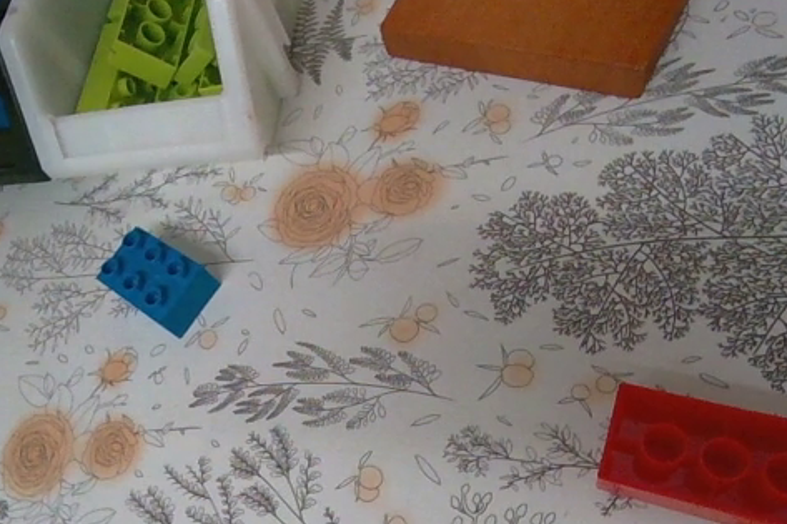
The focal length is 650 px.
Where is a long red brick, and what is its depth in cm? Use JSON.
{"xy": [726, 461], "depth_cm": 18.8}
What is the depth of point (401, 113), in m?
0.302
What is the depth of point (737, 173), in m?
0.238
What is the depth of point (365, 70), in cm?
32.0
